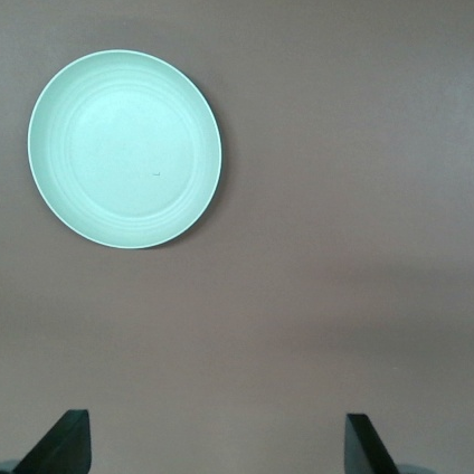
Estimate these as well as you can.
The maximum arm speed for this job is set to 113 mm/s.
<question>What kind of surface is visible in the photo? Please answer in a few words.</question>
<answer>A plain, brownish-grey flat surface.</answer>
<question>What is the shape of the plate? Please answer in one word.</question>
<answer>Round</answer>
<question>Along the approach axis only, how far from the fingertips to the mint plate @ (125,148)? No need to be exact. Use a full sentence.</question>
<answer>The fingertips would draw level with the mint plate @ (125,148) after a forward move of 385mm.</answer>
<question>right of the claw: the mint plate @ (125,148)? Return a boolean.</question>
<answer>false</answer>
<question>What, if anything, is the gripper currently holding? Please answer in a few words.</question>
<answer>Nothing; it is empty.</answer>
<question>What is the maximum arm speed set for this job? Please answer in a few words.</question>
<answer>113 mm/s</answer>
